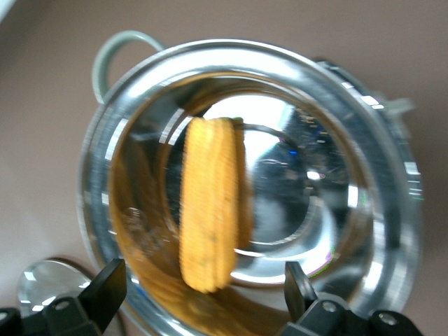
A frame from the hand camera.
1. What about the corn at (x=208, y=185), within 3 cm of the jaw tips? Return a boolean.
false
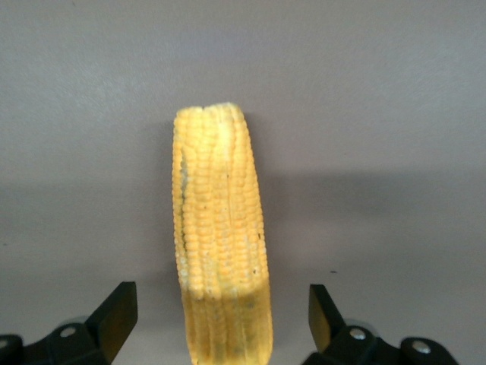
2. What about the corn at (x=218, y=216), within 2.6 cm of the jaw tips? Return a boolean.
false
